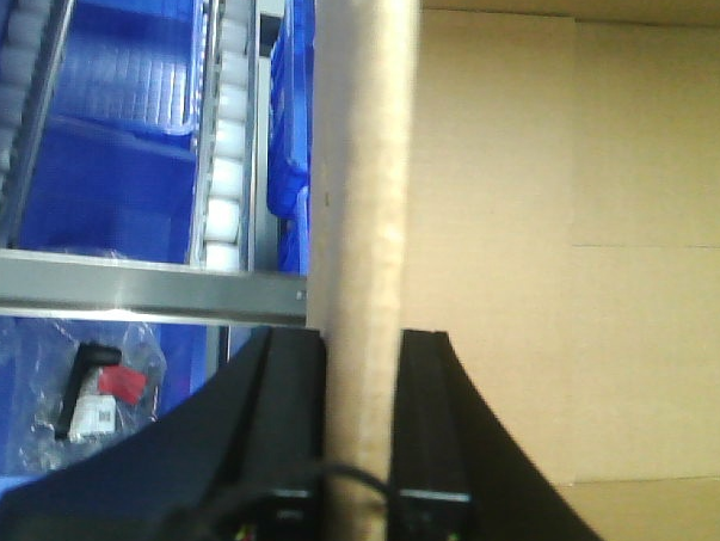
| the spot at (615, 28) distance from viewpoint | 346 millimetres. |
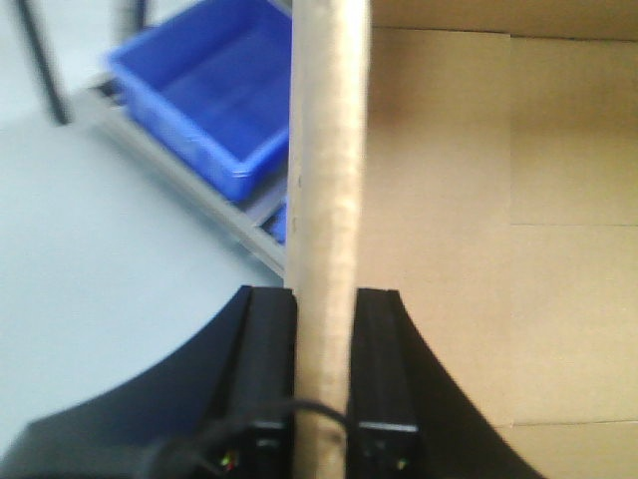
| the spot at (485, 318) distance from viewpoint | 311 millimetres. |
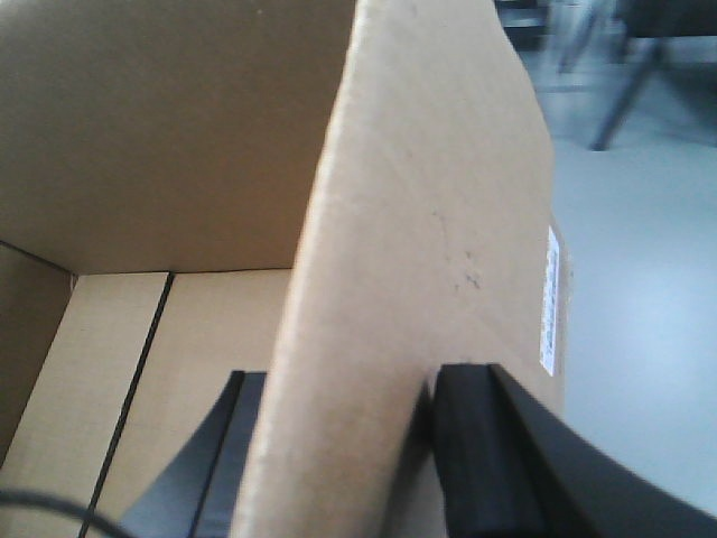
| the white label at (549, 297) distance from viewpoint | 234 millimetres. |
